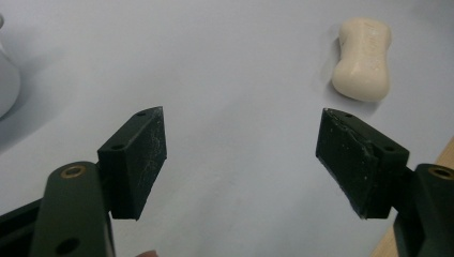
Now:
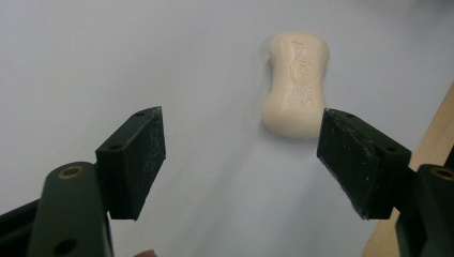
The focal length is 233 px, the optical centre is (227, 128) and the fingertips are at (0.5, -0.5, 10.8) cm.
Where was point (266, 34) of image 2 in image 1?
[335, 21]
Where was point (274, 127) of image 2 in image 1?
[344, 86]
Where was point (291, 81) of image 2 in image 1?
[362, 52]
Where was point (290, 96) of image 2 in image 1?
[362, 62]
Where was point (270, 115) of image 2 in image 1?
[342, 75]
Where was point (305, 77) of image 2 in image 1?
[374, 51]
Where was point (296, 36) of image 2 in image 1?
[367, 20]
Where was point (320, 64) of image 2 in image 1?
[385, 44]
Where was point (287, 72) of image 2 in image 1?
[359, 44]
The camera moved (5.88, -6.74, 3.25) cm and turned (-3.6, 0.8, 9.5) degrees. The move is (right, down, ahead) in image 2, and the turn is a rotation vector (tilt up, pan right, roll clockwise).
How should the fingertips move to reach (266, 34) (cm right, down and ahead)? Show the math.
Same point in image 1: (335, 21)
Lens distortion: small
Corrected for the turn = (335, 21) rotated by (3.6, -0.8, -9.5) degrees = (314, -13)
Parallax in x = 314 - 266 = 48 px
Pixels from centre = 314 - 227 = 87 px
Depth = (focal length · move right - pixels from centre · move ahead) / parallax = (233 · 5.88 - 87 · 3.25) / 48 = (1370.04 - 282.75) / 48 = 1087.29 / 48 = 22.7 cm
Right of the camera = (x - centre x) · depth / focal length = (266 - 227) · 22.7 / 233 = 3.8 cm
Down from the camera = (y - centre y) · depth / focal length = (34 - 128) · 22.7 / 233 = -9.2 cm
Offset = (right, down, depth) - fingertips = (3.8, -9.2, 22.7) - (0.5, -0.5, 10.8) = (3.3, -8.7, 11.9) cm
Is that point where the fingertips would close? no
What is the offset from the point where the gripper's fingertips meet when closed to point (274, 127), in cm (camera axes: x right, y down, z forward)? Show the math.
Same point in image 1: (344, 86)
Lens distortion: small
Corrected for the turn = (344, 86) rotated by (3.6, -0.8, -9.5) degrees = (332, 52)
Parallax in y = 52 - 127 = -75 px
Pixels from centre = 52 - 128 = -76 px
Depth = (focal length · move down - pixels from centre · move ahead) / parallax = (233 · (-6.74) - (-76) · 3.25) / (-75) = (-1570.42 - (-247)) / (-75) = -1323.42 / (-75) = 17.6 cm
Right of the camera = (x - centre x) · depth / focal length = (274 - 227) · 17.6 / 233 = 3.6 cm
Down from the camera = (y - centre y) · depth / focal length = (127 - 128) · 17.6 / 233 = -0.1 cm
Offset = (right, down, depth) - fingertips = (3.6, -0.1, 17.6) - (0.5, -0.5, 10.8) = (3.1, 0.4, 6.8) cm
Is that point where the fingertips would close? no
